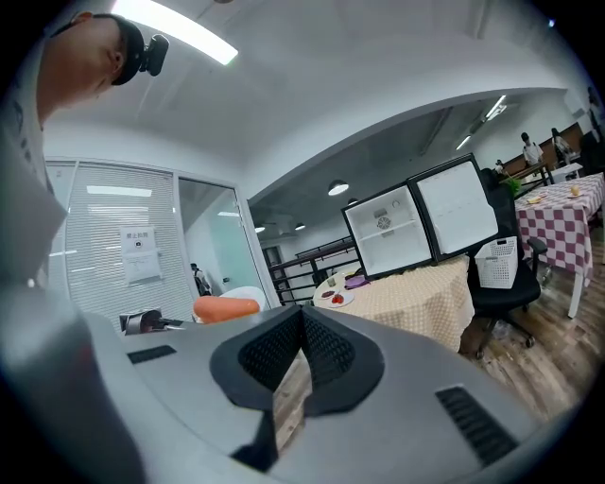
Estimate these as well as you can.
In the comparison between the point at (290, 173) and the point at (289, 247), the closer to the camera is the point at (290, 173).
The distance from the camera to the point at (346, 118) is 1.31 metres.
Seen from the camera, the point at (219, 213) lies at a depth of 1.84 metres.
